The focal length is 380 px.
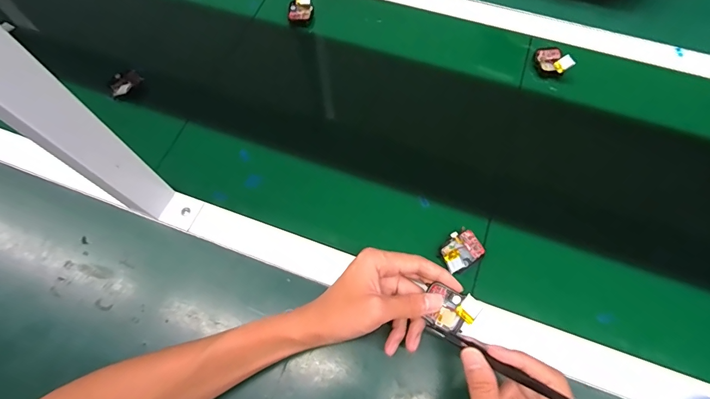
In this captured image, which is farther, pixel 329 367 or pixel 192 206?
pixel 192 206

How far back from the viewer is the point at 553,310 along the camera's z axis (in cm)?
40.7

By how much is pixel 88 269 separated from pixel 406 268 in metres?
0.35

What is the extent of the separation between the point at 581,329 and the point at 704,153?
310 millimetres

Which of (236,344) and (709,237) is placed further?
(709,237)

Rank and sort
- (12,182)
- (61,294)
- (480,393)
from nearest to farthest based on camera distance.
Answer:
(480,393)
(61,294)
(12,182)

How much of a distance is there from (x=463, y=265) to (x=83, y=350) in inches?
15.86

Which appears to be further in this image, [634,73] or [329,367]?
[634,73]

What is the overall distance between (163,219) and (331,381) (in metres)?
0.26

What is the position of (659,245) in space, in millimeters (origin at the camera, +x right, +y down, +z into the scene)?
(417, 63, 522)

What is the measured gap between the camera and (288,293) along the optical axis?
0.41 meters

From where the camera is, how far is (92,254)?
16.97 inches

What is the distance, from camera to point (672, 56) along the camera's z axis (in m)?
0.52

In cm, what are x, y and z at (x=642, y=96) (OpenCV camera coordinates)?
(40.0, -14.4, 52.9)

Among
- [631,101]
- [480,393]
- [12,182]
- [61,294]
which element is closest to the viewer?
[480,393]

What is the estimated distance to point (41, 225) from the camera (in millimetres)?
447

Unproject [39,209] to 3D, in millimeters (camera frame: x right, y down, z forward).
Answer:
(-376, 11, 453)

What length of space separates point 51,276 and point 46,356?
0.09 m

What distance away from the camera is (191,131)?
1.645 ft

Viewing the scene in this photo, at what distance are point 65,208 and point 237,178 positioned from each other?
0.20 metres

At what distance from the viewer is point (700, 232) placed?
1.631 ft

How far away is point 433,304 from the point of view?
1.146ft

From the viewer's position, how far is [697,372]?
369 mm
